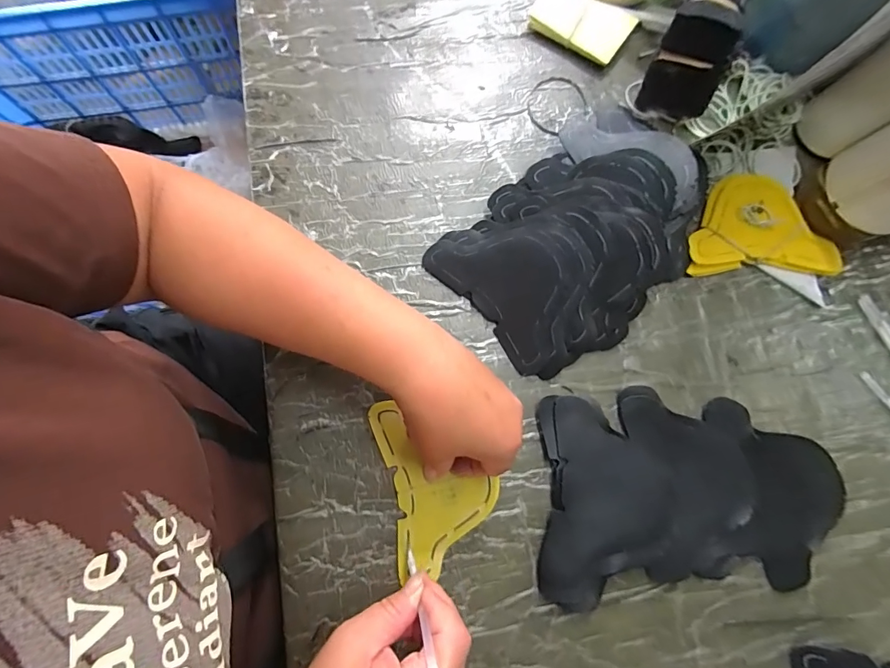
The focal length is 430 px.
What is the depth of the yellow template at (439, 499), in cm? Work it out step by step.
Edge pixels: (394, 403), (427, 575)
Real size ≈ 13.6 cm
Size in the image = √((427 - 394)² + (575 - 403)²) = 175 px
Distance = focal length × real size / size in the image = 430 × 13.6 / 175 = 33.4 cm
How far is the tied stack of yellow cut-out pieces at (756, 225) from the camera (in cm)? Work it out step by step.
Edge pixels: (688, 265), (843, 264)
Real size ≈ 14.2 cm
Size in the image = √((843 - 688)² + (265 - 264)²) = 155 px
Distance = focal length × real size / size in the image = 430 × 14.2 / 155 = 39.4 cm
